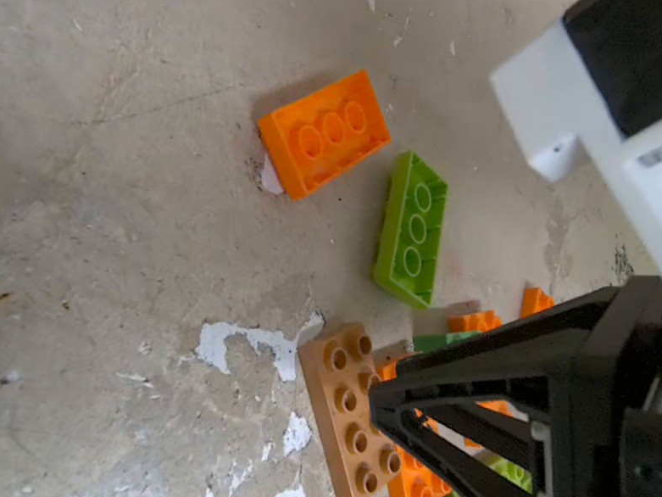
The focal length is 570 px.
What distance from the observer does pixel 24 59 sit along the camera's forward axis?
16.5 centimetres

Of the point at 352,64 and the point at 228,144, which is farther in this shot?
the point at 352,64

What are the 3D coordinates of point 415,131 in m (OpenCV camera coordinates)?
(0.043, -0.055, 0.305)

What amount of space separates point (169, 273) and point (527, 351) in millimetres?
113

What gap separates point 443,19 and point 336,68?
0.110m

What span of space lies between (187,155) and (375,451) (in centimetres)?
13.1

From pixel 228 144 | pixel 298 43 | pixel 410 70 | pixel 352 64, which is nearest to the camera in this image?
pixel 228 144

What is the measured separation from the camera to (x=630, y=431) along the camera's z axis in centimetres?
11.3

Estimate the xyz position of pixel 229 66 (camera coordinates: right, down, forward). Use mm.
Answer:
(-39, -63, 221)

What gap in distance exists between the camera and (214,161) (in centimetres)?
20.8

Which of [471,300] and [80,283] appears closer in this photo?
[80,283]

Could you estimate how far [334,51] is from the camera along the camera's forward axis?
0.880 ft

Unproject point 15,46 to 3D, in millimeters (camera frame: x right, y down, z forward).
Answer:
(-91, -53, 164)

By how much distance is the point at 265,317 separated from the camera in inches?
8.38

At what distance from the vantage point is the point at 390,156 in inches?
11.28

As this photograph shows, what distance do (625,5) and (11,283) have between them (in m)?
0.162

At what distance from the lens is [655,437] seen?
110 millimetres

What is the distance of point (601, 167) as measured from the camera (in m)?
0.135

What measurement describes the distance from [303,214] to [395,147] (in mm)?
77

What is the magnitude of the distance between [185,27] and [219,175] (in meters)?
0.050

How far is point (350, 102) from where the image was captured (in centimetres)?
24.9

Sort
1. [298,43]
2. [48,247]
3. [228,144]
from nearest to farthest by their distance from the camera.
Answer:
[48,247] → [228,144] → [298,43]

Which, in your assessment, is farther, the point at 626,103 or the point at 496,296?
the point at 496,296
